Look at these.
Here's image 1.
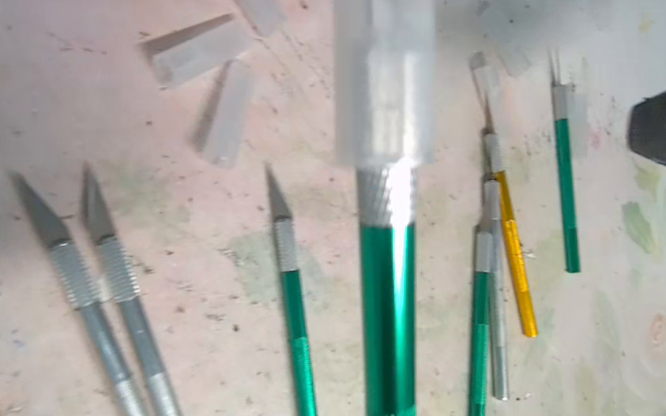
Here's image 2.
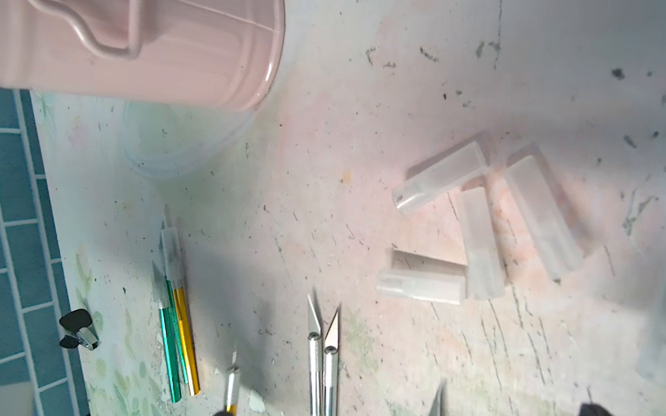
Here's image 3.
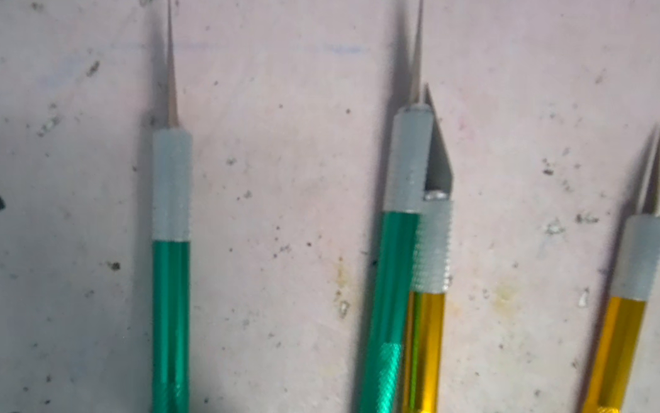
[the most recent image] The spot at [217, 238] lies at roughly 8.6 cm from the camera.
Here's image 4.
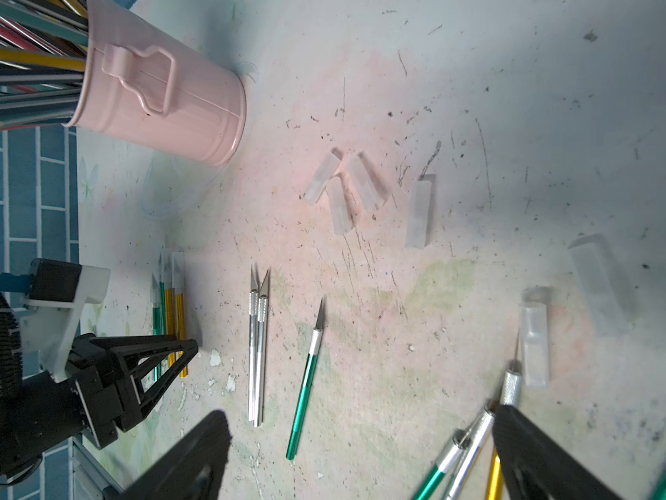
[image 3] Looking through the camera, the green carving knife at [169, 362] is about 7.9 cm away.
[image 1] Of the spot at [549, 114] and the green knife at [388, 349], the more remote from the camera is the spot at [549, 114].
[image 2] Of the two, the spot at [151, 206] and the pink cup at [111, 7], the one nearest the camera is the pink cup at [111, 7].
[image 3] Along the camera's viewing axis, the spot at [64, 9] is 7.4 cm out.
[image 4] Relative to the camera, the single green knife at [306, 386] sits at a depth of 23.4 cm.
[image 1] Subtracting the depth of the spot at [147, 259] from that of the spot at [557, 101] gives 12.6 cm.
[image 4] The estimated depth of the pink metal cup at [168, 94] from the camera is 23.3 cm.
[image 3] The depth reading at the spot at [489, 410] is 12.0 cm.
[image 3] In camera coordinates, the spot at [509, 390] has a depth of 12.2 cm.
